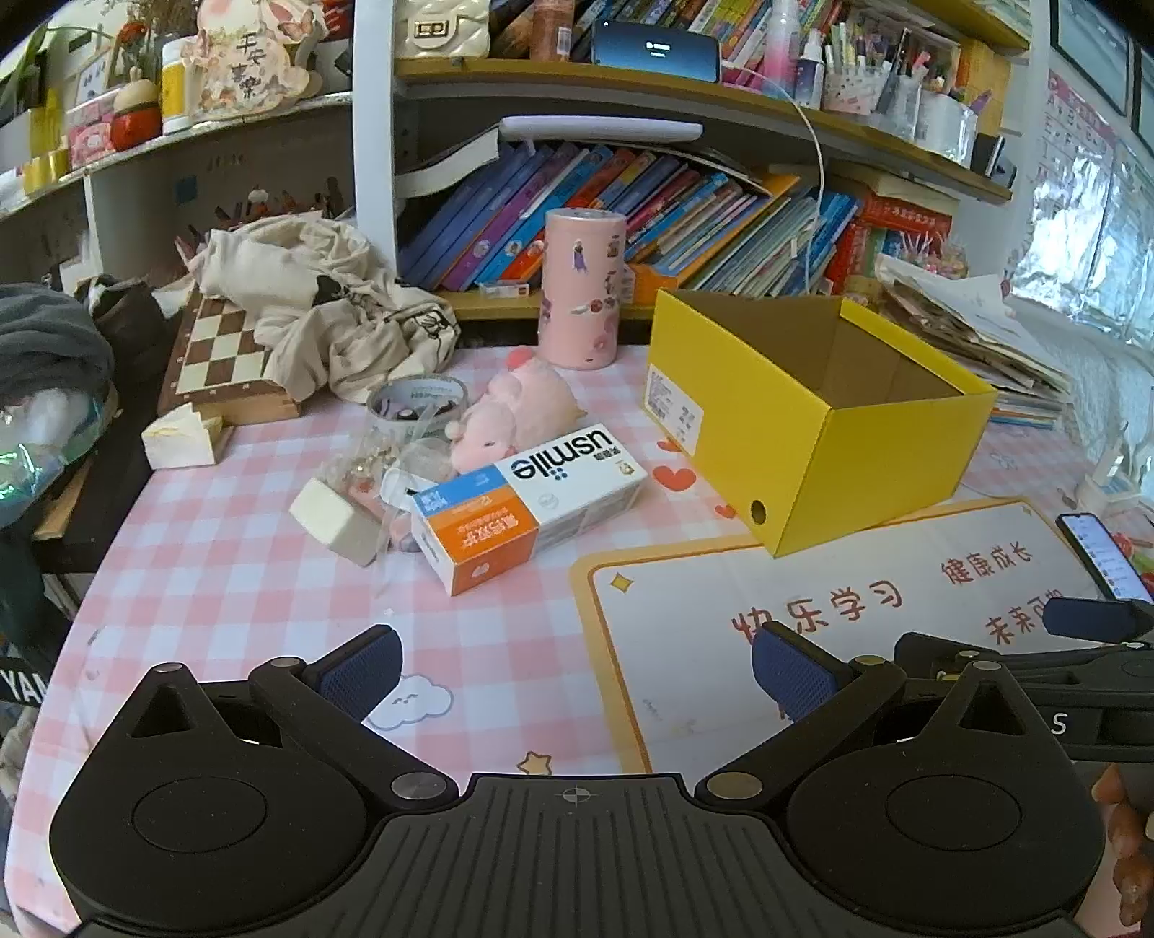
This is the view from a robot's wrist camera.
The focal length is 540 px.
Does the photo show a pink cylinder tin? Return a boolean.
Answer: true
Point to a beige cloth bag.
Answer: (324,317)
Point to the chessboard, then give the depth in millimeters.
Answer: (223,361), 422 mm
